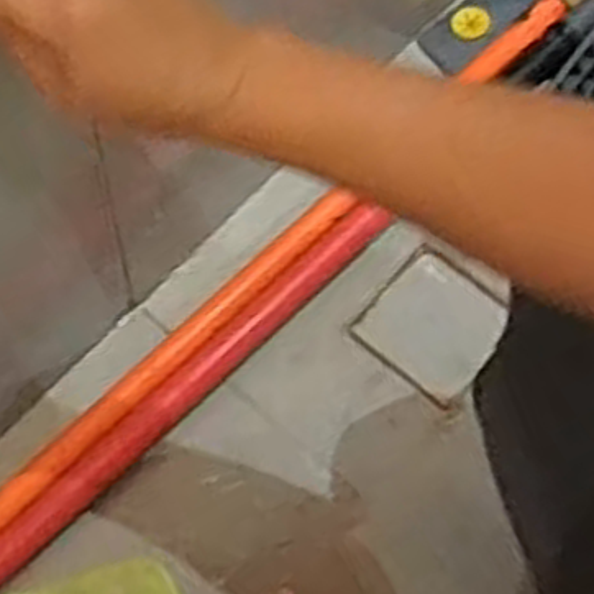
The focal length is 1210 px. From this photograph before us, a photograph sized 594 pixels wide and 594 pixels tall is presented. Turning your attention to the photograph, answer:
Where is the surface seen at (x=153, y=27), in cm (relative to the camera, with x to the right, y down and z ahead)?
(-5.3, -10.0, 43.9)

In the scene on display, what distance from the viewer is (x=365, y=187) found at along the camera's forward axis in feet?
1.51

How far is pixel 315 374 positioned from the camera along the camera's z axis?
89.9 cm

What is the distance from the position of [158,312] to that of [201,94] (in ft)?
1.56

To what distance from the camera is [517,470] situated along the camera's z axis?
589 mm

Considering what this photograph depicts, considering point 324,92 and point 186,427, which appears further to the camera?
point 186,427

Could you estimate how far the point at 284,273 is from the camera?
883mm

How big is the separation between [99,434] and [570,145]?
0.48 meters

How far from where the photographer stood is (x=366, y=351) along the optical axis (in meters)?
0.91

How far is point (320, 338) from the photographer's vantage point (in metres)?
0.91

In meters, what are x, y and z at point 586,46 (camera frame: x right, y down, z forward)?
(0.224, -0.194, 0.930)

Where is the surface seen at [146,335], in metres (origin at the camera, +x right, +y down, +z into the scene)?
(-0.112, 0.028, 0.905)

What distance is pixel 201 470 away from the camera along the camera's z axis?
2.867 ft

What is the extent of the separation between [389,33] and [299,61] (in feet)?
1.81

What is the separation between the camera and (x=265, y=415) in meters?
0.89

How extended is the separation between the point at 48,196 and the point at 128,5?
283mm

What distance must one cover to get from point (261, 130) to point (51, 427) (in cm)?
48.4

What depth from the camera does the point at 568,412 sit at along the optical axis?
22.72 inches

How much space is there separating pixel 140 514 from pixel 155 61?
483mm
